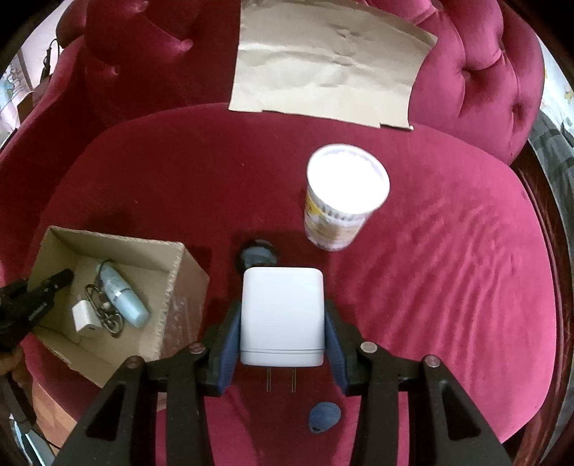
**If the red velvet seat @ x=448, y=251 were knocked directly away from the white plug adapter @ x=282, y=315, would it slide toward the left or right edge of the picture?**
right

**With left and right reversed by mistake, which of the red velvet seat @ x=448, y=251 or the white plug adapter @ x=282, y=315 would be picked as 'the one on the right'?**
the white plug adapter

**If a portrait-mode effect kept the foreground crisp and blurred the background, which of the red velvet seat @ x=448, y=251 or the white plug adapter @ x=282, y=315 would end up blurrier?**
the red velvet seat

